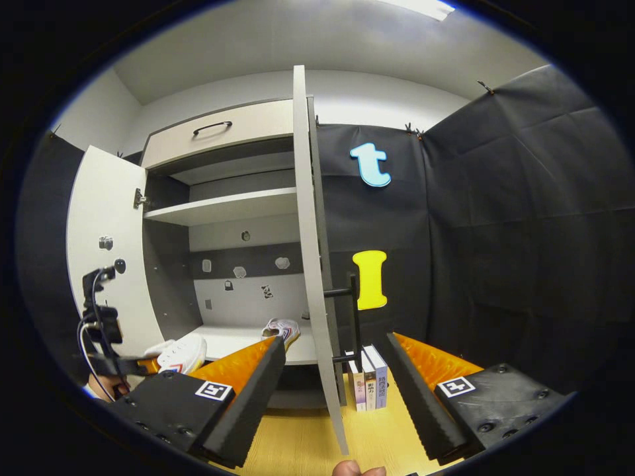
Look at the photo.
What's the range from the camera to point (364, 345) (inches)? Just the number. 37.1
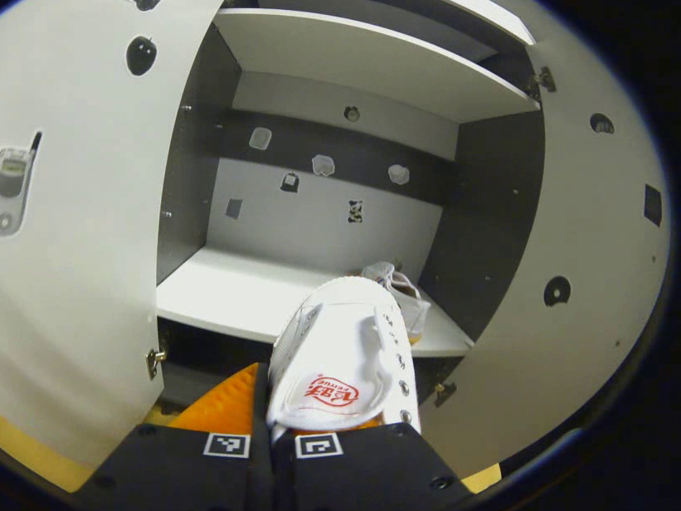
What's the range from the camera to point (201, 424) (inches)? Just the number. 2.8
